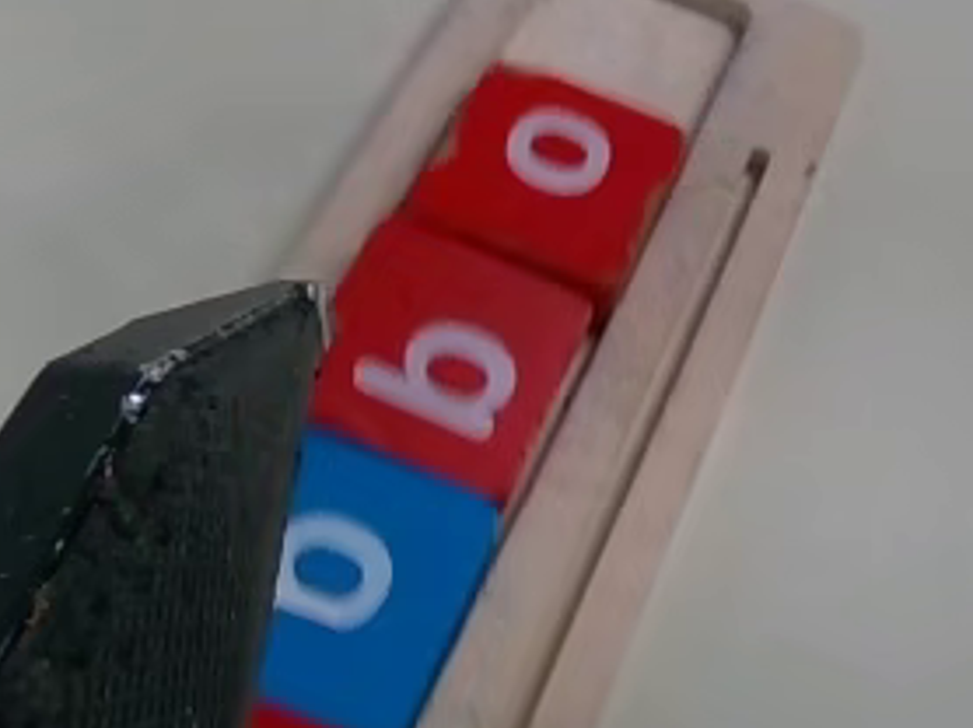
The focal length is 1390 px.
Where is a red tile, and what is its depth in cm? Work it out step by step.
Location: (551, 173)
Edges: (453, 130), (653, 222)
Apparent size = sqrt((653 - 453)**2 + (222 - 130)**2) = 220 px
True size ~ 3.1 cm
Distance from the camera = focal length * true size / apparent size = 1390 * 3.1 / 220 = 19.6 cm
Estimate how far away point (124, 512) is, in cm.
7.0
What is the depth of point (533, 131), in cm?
19.8
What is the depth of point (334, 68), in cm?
20.4
